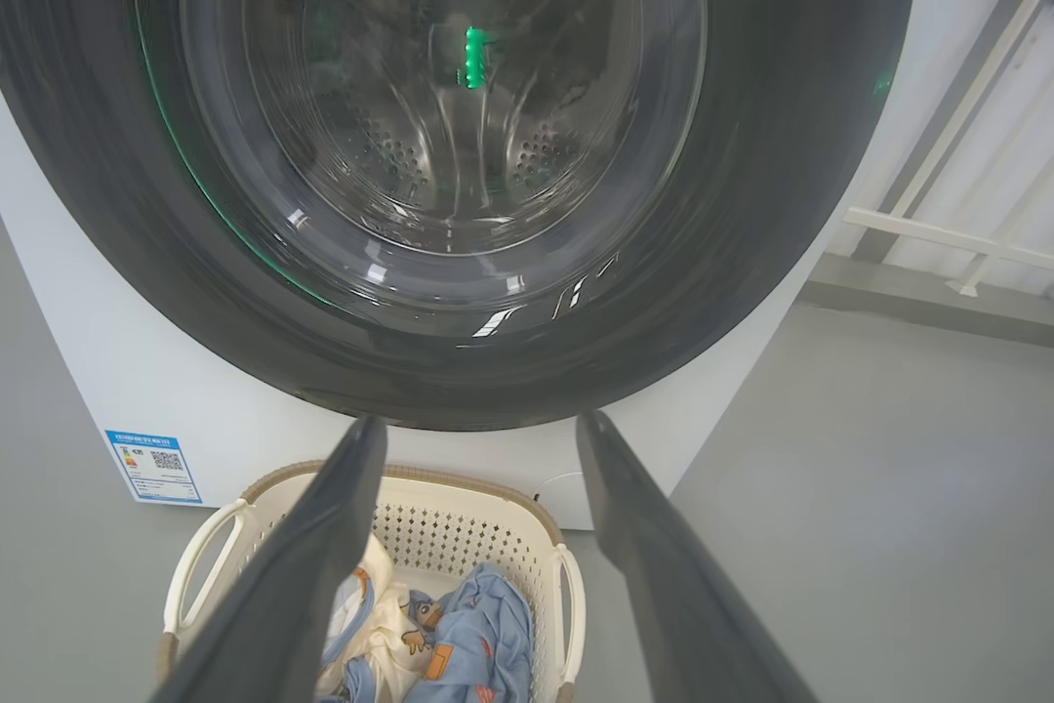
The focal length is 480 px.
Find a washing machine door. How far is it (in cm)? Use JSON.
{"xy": [457, 381], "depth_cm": 37.0}
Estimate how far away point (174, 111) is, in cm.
27.8
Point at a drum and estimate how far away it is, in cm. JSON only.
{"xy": [457, 166], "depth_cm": 35.3}
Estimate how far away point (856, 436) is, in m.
0.838
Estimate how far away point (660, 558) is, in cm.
7.5
